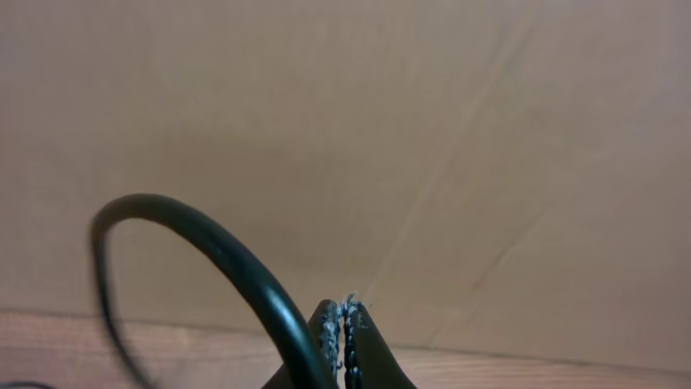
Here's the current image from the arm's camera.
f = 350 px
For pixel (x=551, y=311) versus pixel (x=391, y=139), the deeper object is pixel (x=551, y=311).
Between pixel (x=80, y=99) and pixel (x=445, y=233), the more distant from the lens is pixel (x=445, y=233).
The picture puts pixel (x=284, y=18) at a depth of 0.246m.
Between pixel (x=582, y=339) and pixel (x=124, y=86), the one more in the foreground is pixel (x=124, y=86).
